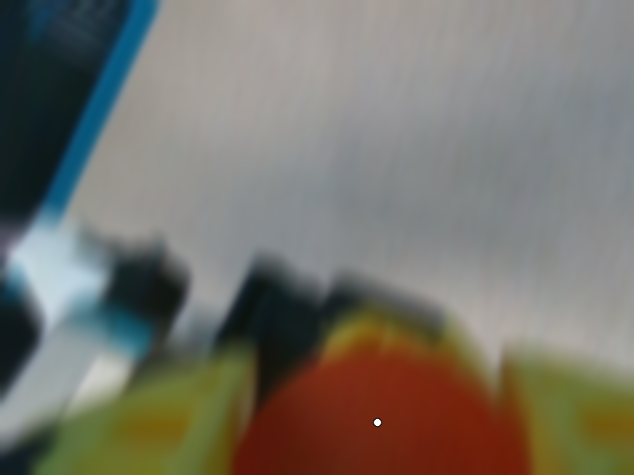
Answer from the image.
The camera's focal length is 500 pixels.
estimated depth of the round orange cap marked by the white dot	3.0 in
